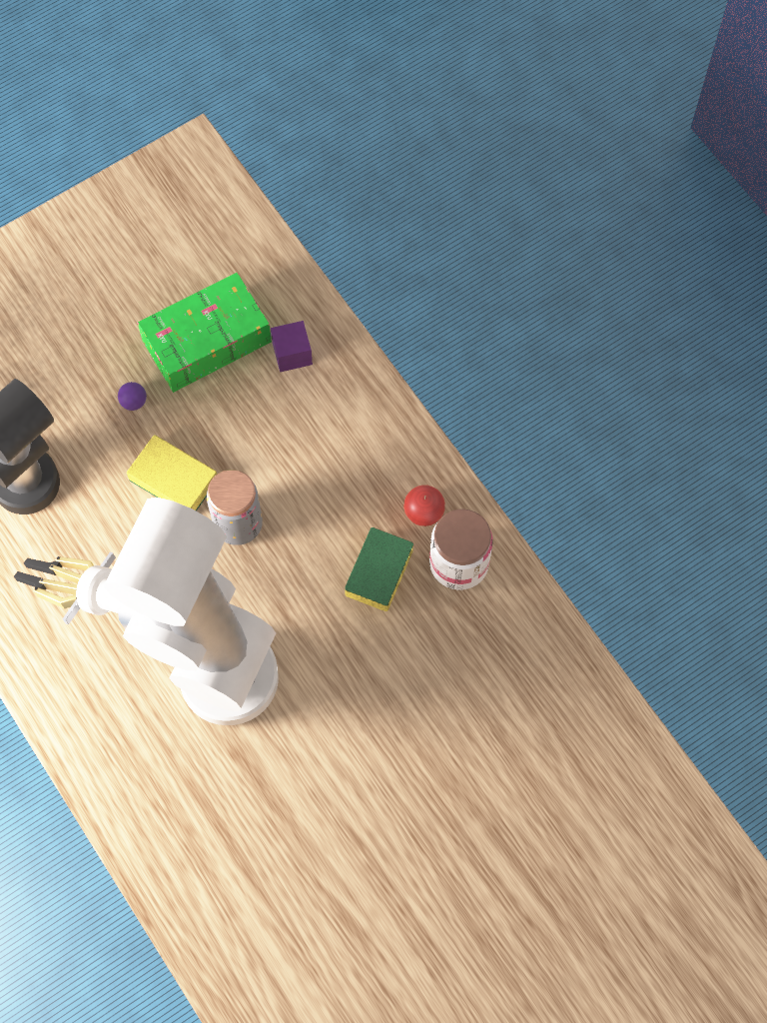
(1) Estimate the real-world distance between the box located at [205, 332] and the block located at [292, 346]. Use metres. Leave out the unit.
Solution: 0.13
(2) i need the depth for the jar located at [235, 506]
Use metres. Leave out the unit.
Solution: 2.45
(3) Range to the box located at [205, 332] (metres)? Leave out the unit.
Solution: 2.62
